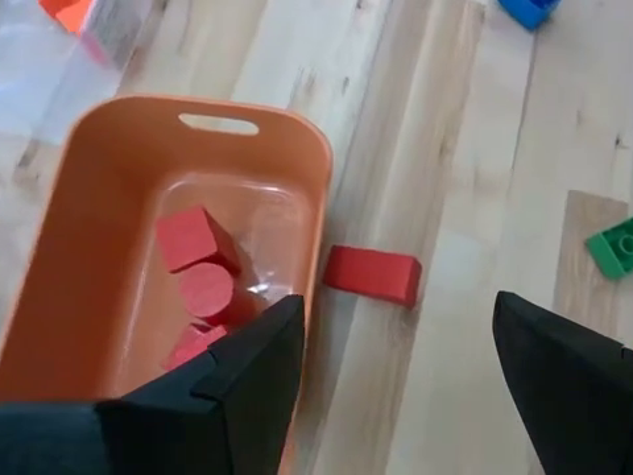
Based on this photo, what's the distance between the spot at pixel [165, 302] and the spot at pixel [525, 360] in millimetres? Write numbers in words.
Two hundred fifty-one millimetres
Give the depth of the spot at pixel [532, 98] relative to the camera. Give it in millimetres. Write numbers in words.
Three hundred nineteen millimetres
Give me the depth of the spot at pixel [165, 302]. Give it in millimetres. Write numbers in words.
Two hundred ninety-one millimetres
Need to know the nearer one: the spot at pixel [491, 331] or the spot at pixel [525, 360].
The spot at pixel [525, 360]
